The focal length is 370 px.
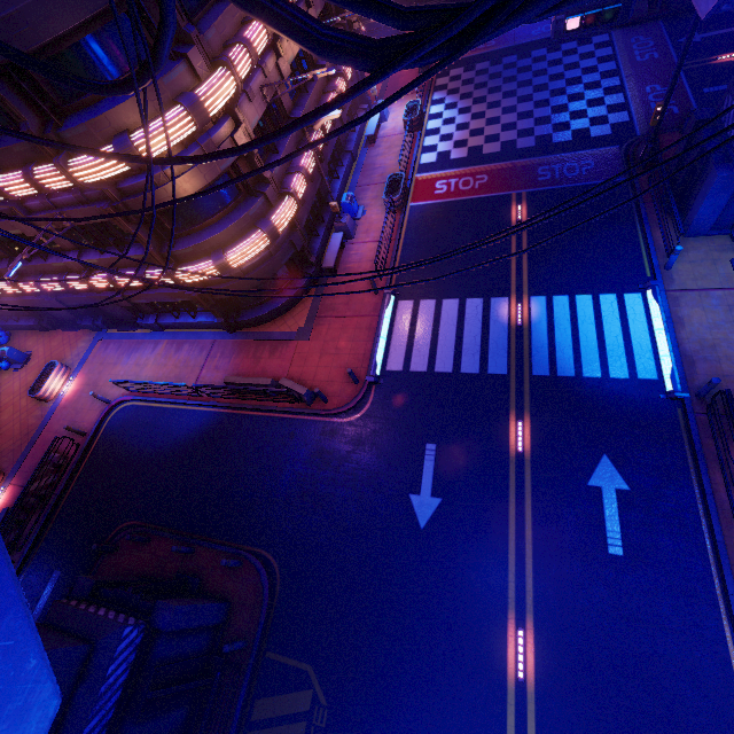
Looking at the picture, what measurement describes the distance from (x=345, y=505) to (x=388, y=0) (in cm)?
1327

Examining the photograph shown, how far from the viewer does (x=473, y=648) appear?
34.1ft

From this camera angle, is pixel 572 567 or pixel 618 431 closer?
pixel 572 567

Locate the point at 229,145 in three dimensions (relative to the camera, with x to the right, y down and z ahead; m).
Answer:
(-4.91, -7.95, 13.15)

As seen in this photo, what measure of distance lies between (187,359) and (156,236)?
21.9ft

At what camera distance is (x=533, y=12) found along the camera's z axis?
89.3 inches

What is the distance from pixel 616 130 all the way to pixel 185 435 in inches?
1047

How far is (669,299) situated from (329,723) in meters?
17.9

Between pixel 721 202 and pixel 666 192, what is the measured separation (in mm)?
2011

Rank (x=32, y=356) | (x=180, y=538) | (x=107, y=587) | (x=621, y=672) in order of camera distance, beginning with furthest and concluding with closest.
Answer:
(x=32, y=356) → (x=180, y=538) → (x=107, y=587) → (x=621, y=672)

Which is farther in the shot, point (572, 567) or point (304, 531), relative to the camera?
point (304, 531)

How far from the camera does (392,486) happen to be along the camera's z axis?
13.2 meters

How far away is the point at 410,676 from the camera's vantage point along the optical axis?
10469 millimetres

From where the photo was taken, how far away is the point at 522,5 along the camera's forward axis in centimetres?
224

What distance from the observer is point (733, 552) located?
9742 millimetres

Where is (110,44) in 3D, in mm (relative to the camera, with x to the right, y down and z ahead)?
(-7170, -9031, 10266)

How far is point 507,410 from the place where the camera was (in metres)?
13.5

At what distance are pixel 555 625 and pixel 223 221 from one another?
57.5 ft

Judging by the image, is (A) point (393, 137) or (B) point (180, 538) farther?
(A) point (393, 137)

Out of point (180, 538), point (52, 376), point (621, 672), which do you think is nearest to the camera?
point (621, 672)

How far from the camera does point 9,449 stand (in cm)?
1959

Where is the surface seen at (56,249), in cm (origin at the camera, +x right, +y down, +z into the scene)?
(-1448, -549, 1712)

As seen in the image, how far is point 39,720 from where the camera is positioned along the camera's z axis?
526 cm
